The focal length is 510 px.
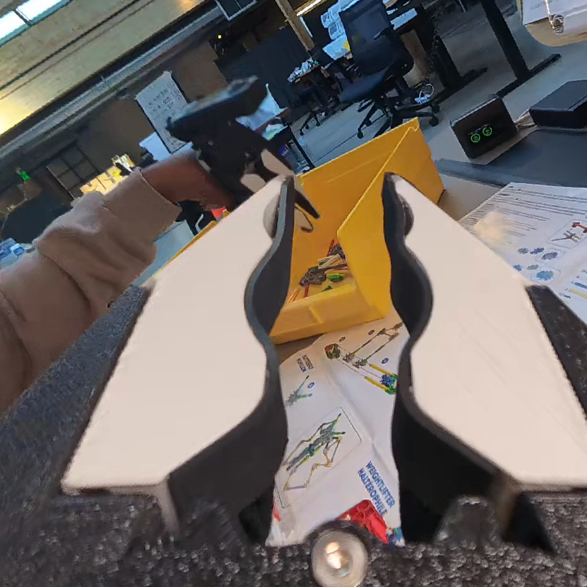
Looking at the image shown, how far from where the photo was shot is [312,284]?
66.2cm

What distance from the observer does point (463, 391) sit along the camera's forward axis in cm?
7.4

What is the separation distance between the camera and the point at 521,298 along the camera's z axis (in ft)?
0.289

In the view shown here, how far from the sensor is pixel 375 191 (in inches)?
19.85

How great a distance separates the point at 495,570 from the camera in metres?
0.053

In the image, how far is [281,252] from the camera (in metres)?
0.107

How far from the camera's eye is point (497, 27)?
121.18 inches

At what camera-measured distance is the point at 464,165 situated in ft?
2.214

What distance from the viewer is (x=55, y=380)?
0.082m
